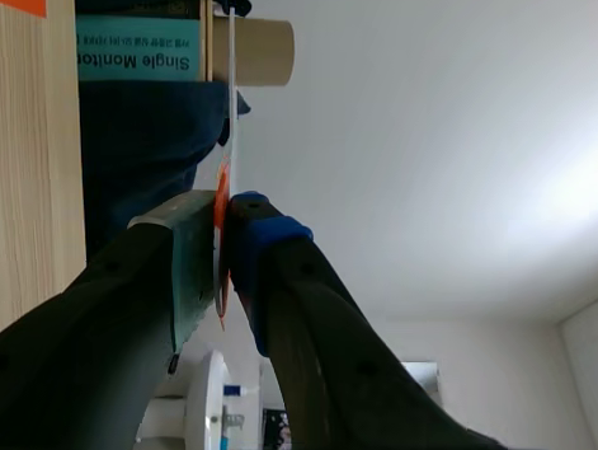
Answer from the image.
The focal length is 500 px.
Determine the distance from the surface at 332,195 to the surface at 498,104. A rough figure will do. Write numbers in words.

two feet

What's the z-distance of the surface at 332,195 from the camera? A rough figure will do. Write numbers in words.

five feet

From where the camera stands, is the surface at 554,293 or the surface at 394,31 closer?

the surface at 394,31

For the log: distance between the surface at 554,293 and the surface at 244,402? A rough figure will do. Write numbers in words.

five feet

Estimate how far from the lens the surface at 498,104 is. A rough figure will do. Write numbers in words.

four feet

